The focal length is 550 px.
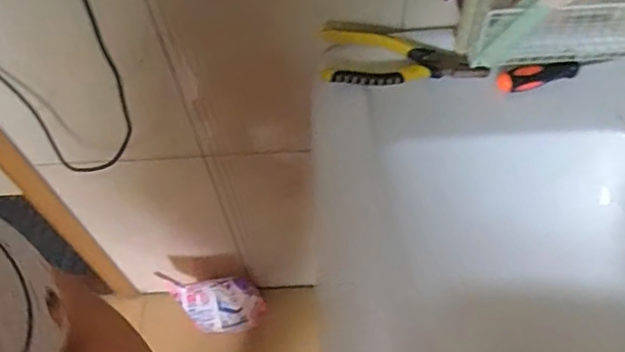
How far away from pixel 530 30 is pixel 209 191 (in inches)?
25.78

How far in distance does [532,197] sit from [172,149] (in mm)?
547

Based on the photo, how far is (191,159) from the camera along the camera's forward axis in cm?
90.6

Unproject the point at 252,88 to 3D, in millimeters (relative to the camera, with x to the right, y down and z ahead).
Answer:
(-90, -131, 821)

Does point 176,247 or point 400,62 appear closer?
point 400,62

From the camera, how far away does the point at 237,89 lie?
0.820 metres

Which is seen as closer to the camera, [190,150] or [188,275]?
[190,150]

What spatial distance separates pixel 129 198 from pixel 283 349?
54.2cm

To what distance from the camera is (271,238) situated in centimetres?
116.0

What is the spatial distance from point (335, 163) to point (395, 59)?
145 millimetres

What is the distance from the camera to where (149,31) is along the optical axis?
2.373 feet

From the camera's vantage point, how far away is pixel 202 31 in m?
0.721

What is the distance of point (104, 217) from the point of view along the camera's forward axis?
1.060 m

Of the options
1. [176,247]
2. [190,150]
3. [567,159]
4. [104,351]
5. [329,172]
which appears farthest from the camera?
[176,247]

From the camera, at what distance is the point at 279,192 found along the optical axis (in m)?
1.028

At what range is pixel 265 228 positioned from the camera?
1128mm

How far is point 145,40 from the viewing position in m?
0.734

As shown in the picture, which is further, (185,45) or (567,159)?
(185,45)

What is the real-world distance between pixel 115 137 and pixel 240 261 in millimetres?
462

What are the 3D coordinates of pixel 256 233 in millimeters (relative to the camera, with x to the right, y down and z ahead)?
(-117, 119, 1140)

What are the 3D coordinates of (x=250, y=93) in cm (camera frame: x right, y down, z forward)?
(-9.4, -12.4, 83.0)

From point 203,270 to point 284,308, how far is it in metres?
0.215

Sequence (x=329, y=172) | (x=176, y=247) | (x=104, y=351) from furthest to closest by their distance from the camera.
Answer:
1. (x=176, y=247)
2. (x=329, y=172)
3. (x=104, y=351)
